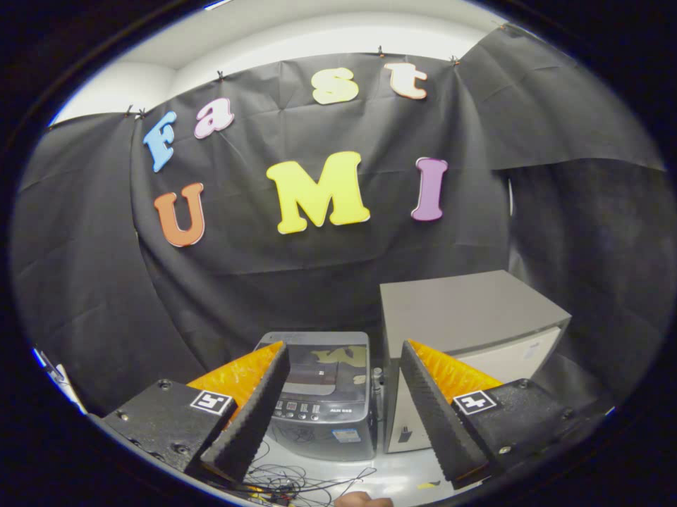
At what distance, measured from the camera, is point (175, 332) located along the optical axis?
0.925m

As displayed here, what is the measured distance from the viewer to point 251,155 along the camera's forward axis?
77.1cm

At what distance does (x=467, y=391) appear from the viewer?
7.2cm

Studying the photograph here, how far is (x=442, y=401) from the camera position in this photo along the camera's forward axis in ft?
0.227

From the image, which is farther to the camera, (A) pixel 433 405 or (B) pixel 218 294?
(B) pixel 218 294

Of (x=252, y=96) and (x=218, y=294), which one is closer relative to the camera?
(x=252, y=96)

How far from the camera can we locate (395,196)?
0.819m

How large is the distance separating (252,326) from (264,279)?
1.073 ft

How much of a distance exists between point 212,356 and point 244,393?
135.4 centimetres

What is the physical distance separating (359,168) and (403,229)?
0.318 meters

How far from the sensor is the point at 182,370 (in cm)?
89.4

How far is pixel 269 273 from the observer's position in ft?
3.097

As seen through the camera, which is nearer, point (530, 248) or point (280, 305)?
point (530, 248)

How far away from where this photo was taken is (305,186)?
2.663 feet

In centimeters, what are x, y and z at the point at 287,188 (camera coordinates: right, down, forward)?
(-19.5, -28.3, 81.5)

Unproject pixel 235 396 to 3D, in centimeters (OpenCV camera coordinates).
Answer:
(-4.8, 7.4, 7.4)

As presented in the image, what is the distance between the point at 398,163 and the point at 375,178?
11.2 centimetres
